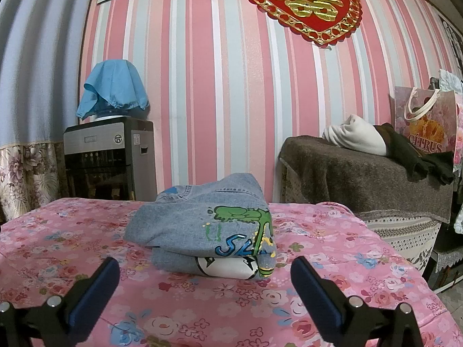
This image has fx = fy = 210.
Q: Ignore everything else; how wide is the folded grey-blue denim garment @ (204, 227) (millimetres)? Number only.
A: 211
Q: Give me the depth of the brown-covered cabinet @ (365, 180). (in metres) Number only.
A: 0.488
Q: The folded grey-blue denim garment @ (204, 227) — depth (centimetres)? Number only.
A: 28.2
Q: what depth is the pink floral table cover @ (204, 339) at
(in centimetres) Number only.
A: 17.2
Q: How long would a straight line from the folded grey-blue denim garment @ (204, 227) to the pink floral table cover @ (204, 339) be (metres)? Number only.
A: 0.148
